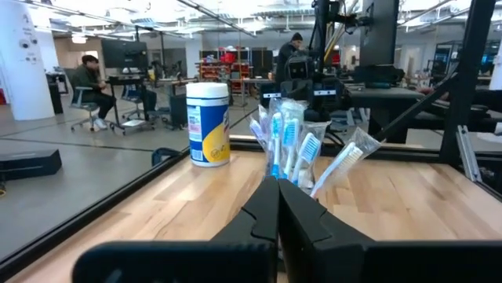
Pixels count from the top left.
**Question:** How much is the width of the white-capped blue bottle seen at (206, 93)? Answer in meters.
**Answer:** roughly 0.09 m

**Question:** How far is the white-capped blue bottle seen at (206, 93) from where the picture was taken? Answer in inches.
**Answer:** Roughly 22 in from the viewpoint.

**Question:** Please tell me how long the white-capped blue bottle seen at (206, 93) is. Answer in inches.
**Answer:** around 8 in

